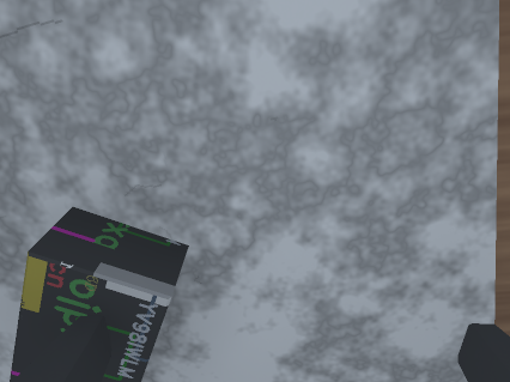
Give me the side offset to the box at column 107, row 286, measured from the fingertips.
53 mm left.
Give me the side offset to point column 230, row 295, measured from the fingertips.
19 mm left.
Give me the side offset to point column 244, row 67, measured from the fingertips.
13 mm left.
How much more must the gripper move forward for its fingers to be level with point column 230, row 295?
32 mm.
